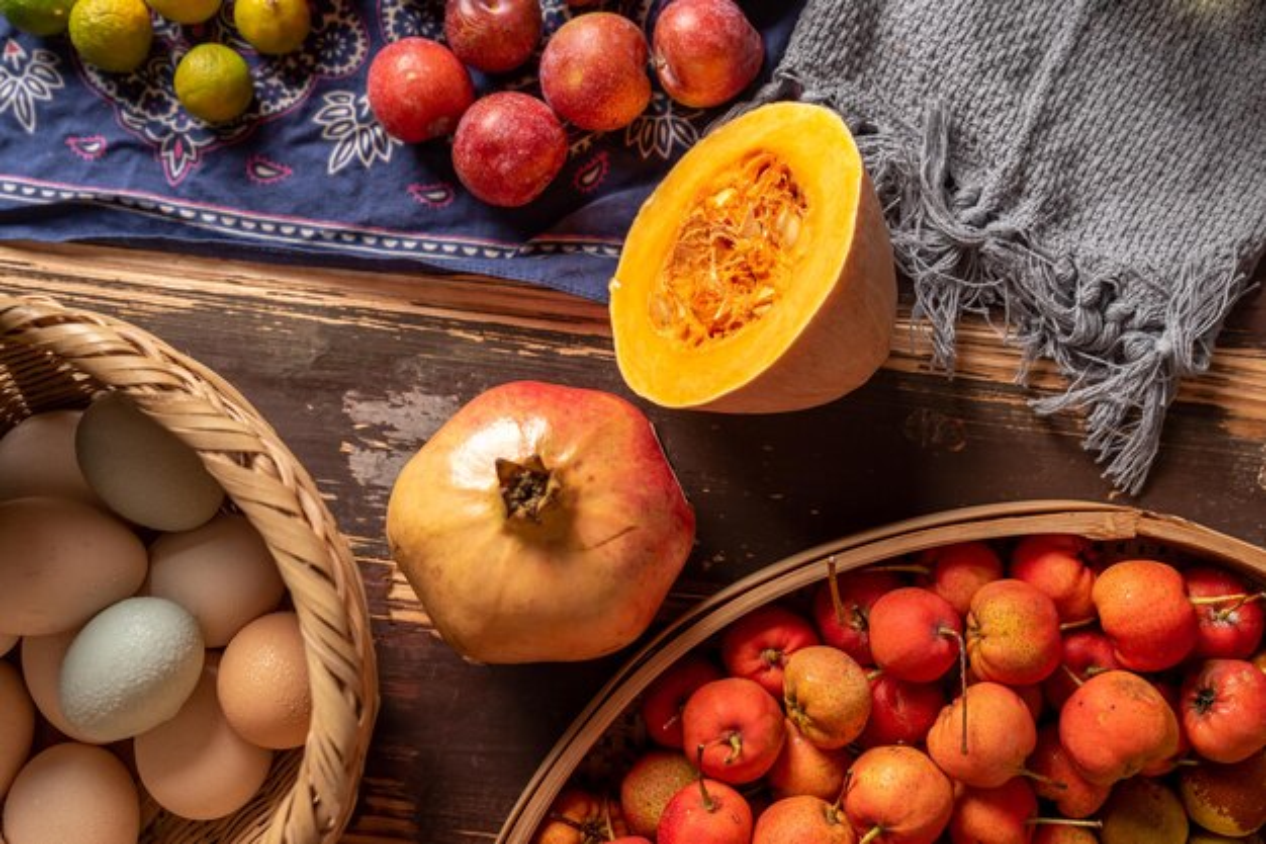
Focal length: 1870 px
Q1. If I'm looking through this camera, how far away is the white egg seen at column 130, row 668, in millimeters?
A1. 595

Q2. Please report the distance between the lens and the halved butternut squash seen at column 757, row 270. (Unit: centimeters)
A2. 65.2

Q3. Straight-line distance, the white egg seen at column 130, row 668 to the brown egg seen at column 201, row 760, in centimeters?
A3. 4.5

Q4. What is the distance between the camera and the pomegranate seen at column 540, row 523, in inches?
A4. 23.7

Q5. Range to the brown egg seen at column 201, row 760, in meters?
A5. 0.619

